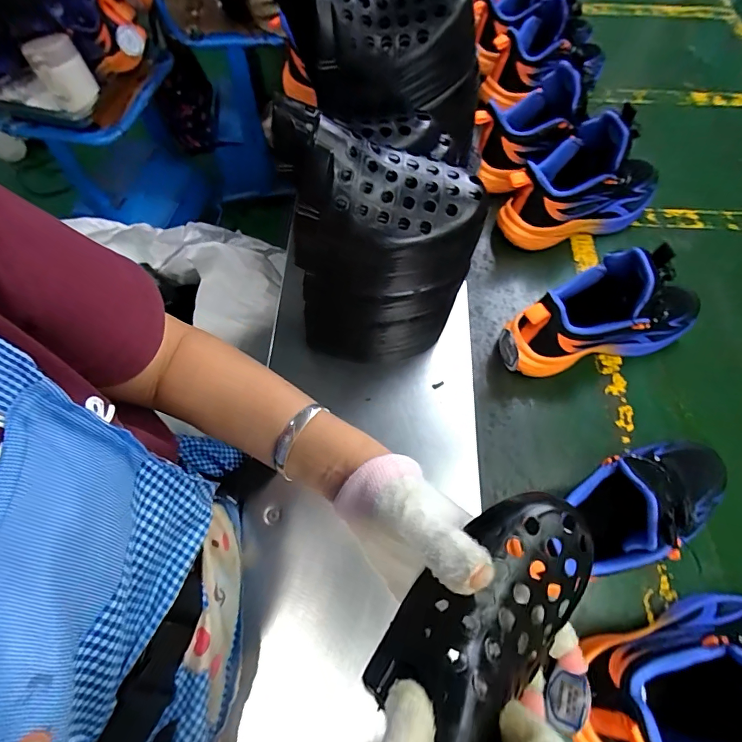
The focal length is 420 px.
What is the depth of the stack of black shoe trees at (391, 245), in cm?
39.7
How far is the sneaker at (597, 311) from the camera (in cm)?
47.1
